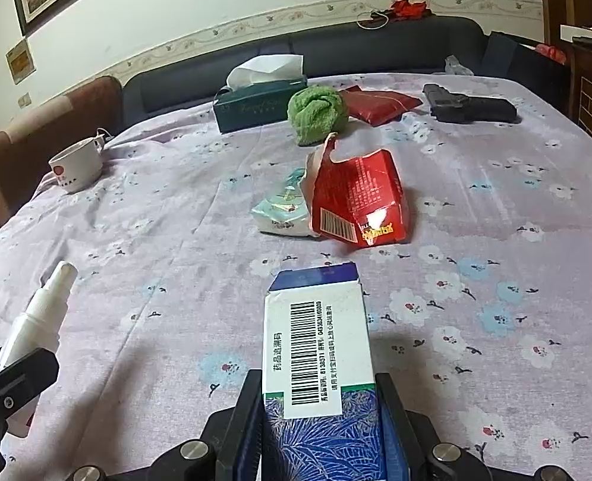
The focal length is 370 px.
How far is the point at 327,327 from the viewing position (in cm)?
11.4

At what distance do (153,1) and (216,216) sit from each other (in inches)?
77.46

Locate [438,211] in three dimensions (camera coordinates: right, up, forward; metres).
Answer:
(0.105, 0.023, 0.255)

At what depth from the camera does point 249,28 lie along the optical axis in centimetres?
161.1

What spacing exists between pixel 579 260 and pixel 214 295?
9.38 inches

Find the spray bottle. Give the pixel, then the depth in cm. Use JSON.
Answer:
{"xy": [38, 310], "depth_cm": 15.2}

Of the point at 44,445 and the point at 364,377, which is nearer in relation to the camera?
the point at 364,377

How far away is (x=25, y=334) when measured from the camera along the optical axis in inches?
5.53

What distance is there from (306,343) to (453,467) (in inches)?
2.35

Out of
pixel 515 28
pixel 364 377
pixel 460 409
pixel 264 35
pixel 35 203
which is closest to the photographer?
pixel 364 377

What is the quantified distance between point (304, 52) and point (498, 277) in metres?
1.491

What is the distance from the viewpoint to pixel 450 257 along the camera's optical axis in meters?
0.212

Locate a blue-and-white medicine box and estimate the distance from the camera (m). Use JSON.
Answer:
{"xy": [320, 376], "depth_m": 0.102}

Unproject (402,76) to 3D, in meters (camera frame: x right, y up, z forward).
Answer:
(0.190, 0.307, 0.606)

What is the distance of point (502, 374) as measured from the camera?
0.139 metres

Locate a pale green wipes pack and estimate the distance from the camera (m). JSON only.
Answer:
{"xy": [285, 209], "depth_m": 0.261}

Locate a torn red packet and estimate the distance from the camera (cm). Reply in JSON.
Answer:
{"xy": [359, 200], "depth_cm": 25.2}

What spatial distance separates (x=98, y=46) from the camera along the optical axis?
5.832ft

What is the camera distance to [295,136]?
17.88 inches

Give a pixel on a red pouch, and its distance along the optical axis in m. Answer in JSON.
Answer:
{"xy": [380, 105], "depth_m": 0.455}

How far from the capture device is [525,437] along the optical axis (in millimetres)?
111

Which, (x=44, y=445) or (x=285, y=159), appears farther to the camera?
(x=285, y=159)
